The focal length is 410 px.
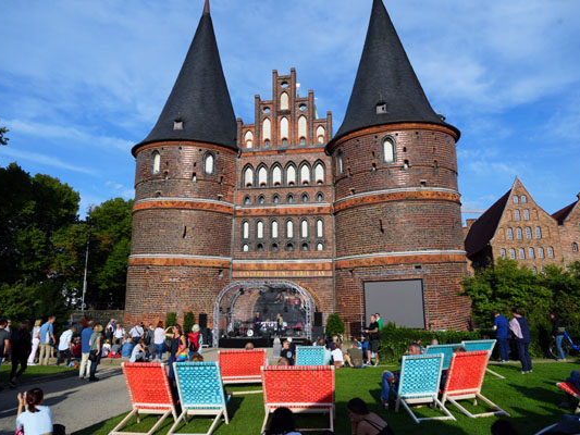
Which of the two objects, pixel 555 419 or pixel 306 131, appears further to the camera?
pixel 306 131

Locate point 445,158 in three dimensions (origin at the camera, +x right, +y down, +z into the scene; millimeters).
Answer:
(8230, -3142, 21348)

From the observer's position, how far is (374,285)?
65.7 feet

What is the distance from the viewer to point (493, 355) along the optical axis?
13.1m

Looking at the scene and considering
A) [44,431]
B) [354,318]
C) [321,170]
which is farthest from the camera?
[321,170]

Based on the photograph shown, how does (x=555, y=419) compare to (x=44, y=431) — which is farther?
(x=555, y=419)

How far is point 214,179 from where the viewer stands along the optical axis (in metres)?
23.7

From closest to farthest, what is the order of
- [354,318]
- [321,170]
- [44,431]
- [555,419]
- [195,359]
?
[44,431] → [555,419] → [195,359] → [354,318] → [321,170]

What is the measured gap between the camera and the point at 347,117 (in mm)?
23186

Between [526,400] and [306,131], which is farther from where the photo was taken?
[306,131]

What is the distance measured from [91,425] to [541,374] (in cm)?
951

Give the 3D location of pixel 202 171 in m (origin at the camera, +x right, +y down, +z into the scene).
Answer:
(-5.02, -2.67, 23.50)

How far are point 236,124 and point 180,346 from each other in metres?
20.5

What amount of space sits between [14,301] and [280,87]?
18.9 meters

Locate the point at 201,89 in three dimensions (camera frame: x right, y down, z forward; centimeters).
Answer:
(-546, -793, 2524)

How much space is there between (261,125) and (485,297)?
629 inches

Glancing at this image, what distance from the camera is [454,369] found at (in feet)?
21.8

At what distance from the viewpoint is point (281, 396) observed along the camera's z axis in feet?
20.5

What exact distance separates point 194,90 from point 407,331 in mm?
19029

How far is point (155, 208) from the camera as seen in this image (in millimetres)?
22723

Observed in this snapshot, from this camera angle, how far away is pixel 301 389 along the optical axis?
622cm

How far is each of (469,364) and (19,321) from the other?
2212 centimetres

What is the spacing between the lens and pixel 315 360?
955 cm
